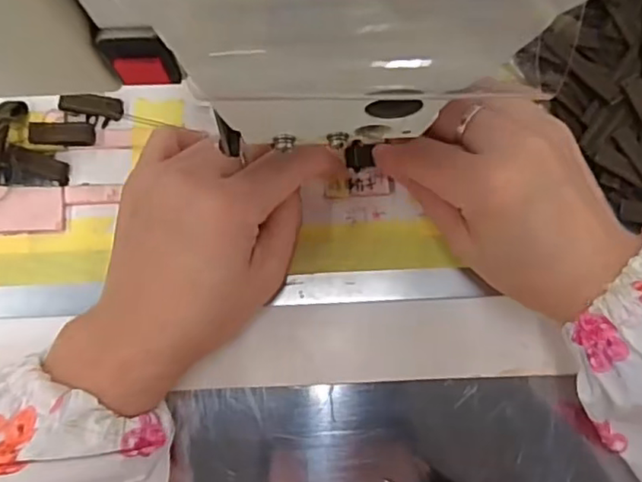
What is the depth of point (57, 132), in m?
0.29
